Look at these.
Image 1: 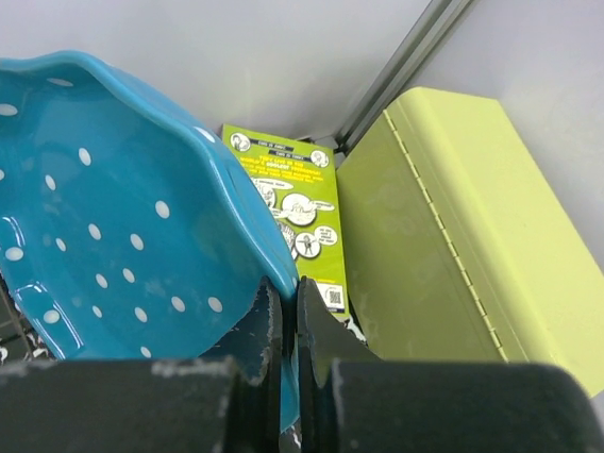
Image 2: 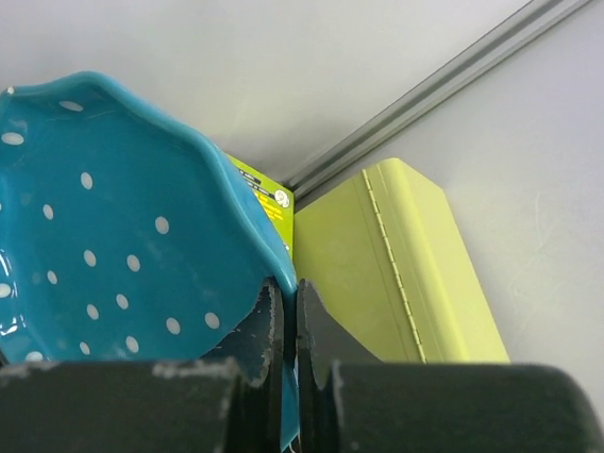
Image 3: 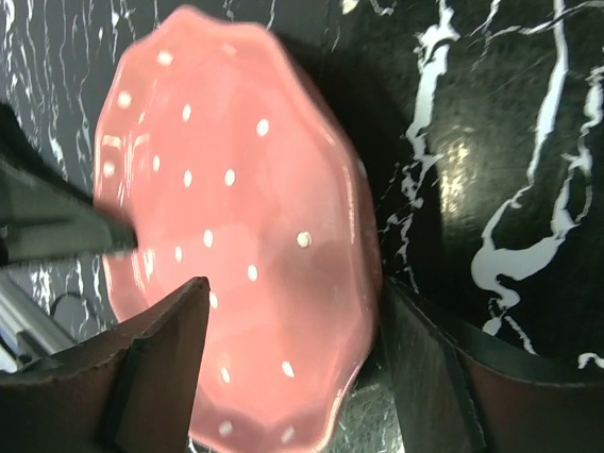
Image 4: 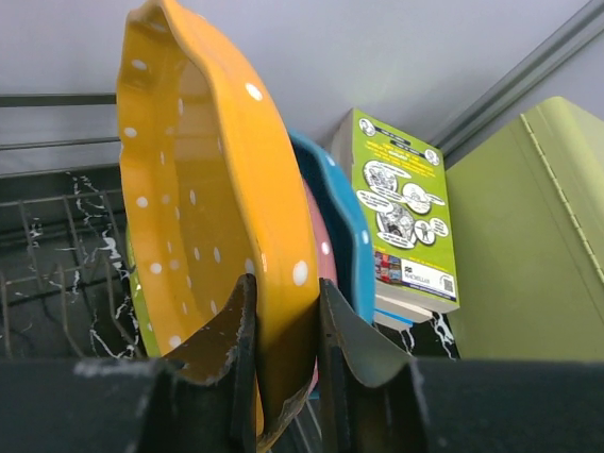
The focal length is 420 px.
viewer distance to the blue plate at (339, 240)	0.22 metres
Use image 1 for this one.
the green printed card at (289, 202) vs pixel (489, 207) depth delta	0.09 metres
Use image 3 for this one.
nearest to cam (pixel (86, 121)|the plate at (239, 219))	the plate at (239, 219)
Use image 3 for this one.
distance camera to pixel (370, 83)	0.14 metres
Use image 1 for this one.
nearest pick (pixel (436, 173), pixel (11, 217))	pixel (11, 217)
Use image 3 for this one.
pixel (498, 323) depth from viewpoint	0.13 metres
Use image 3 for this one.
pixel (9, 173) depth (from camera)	0.22 metres
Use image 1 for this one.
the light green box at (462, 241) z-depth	0.33 metres
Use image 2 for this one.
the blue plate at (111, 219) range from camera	0.18 metres
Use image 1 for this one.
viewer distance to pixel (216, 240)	0.15 metres
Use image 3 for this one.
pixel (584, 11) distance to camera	0.10 metres
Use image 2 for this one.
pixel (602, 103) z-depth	0.40 metres
